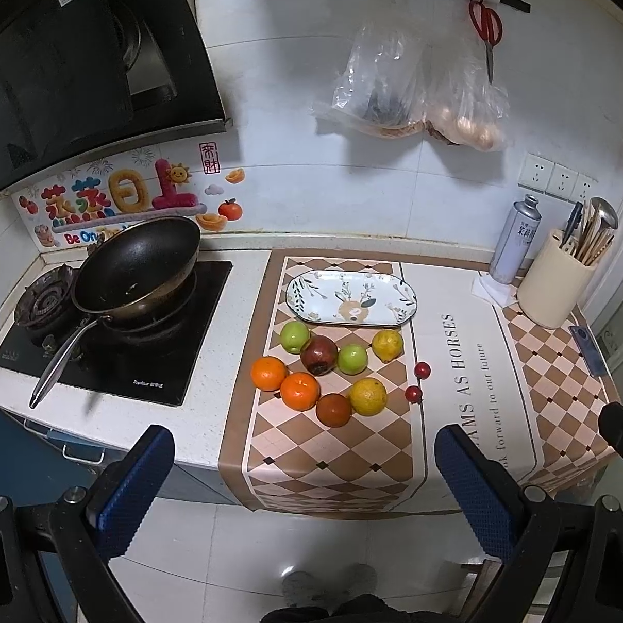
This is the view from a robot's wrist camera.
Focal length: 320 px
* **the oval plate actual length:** 28.2 cm.
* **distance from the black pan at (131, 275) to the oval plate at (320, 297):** 45.6 cm.
